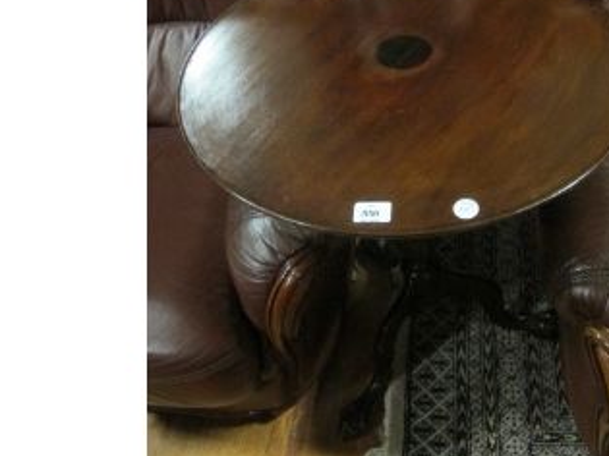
The distance between the camera and the mahogany occasional table at pixel 406,107 comes out to 1.53 m.
The direct distance between the wooden table base at pixel 410,294 and the mahogany occasional table at pixel 406,107 works out to 0.49 m.
The wooden table base at pixel 410,294 sits 1.92 m from the camera.
The distance from the camera to the spot at 250,254 is 1.57 m.
From where the picture was taken, the spot at 333,51 is about 1.62 m away.
